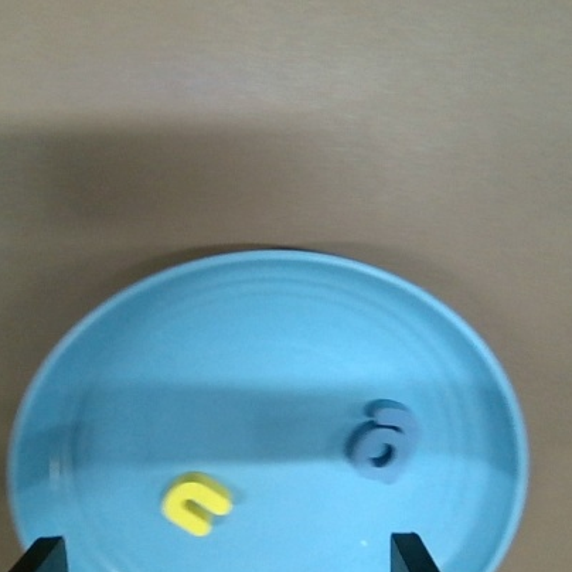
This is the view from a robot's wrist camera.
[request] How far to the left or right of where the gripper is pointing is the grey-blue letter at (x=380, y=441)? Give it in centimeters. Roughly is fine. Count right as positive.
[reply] 6
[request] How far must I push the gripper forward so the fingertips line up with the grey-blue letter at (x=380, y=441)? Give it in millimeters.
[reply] 59
